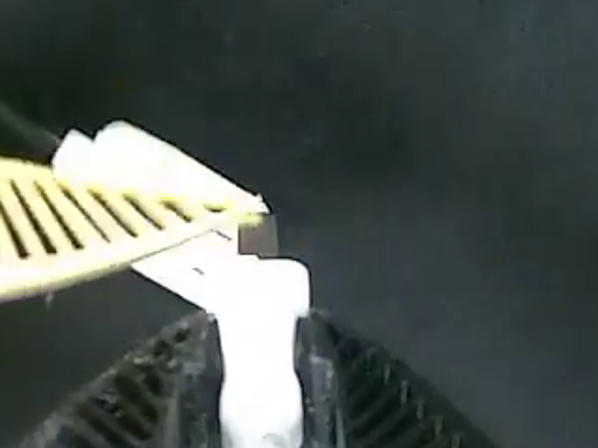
### How much distance separates the camera from point (25, 27) in centimetres? A rough figure will do. Leave out the unit.
23

### Is the white plug at (261, 428) nearer than 6 centimetres to the camera or not? True or false?
False.

### Estimate the real-world distance between point (570, 38) and the white plug at (261, 428). Report lengths in centimetres. A rough figure will do. Leave out the unit.
15

### is point (387, 120) further away than 29 centimetres from cam
True or false?
False.

### Is point (597, 120) more than 10 centimetres from where the picture was taken? True or false?
True.

